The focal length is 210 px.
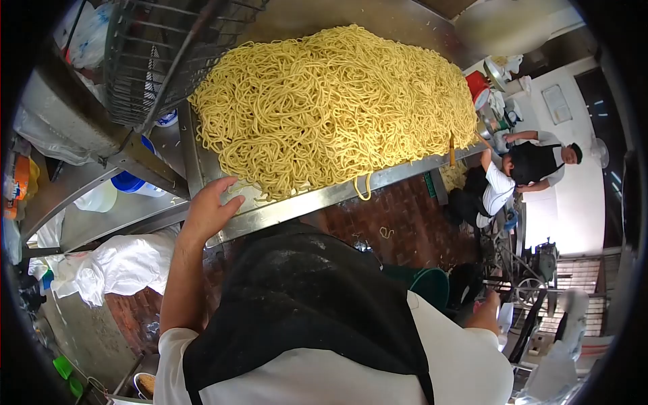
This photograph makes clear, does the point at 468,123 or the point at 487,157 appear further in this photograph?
the point at 487,157

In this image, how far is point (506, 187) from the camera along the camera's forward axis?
3.871 ft

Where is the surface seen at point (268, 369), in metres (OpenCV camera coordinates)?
(-0.047, 0.143, 0.134)

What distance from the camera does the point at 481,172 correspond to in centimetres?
135.5

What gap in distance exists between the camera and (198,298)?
28.6 cm

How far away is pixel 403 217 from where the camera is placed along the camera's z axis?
1644 mm

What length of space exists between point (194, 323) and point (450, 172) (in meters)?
2.14

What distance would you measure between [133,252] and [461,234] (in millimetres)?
2836

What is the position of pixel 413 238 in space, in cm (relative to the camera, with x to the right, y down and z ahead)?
(78.6, 28.5, 166.6)

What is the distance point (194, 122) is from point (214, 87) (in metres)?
0.12

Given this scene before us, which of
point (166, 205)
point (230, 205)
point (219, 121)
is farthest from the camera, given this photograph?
point (166, 205)

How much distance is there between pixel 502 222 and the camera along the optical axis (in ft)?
5.91

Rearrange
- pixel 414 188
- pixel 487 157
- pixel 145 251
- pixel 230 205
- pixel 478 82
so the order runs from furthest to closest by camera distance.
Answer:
pixel 414 188
pixel 487 157
pixel 478 82
pixel 145 251
pixel 230 205

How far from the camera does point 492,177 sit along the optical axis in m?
1.22

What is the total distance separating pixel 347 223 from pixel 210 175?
1.10 metres

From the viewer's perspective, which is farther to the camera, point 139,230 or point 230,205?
point 139,230

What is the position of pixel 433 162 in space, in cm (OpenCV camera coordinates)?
(45.3, -17.5, 74.4)

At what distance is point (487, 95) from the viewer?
0.94 meters

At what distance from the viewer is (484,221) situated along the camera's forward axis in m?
1.48

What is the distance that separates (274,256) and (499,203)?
185.4 cm

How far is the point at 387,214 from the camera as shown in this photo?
1.60m

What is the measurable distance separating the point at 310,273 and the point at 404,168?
553mm

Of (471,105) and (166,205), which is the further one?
(471,105)
